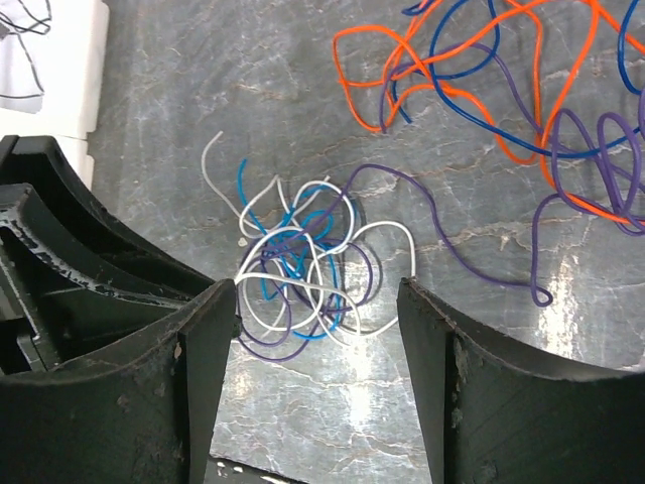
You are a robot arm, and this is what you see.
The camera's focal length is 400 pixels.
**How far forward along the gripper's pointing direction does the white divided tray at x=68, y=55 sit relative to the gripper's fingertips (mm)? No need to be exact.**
The fingertips would draw even with the white divided tray after a forward move of 199 mm.

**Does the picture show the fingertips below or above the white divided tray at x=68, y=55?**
The fingertips appear below the white divided tray at x=68, y=55 in the picture.

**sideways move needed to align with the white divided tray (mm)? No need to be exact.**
The sideways correction needed to align the end effector with the white divided tray is 174 mm to the left.

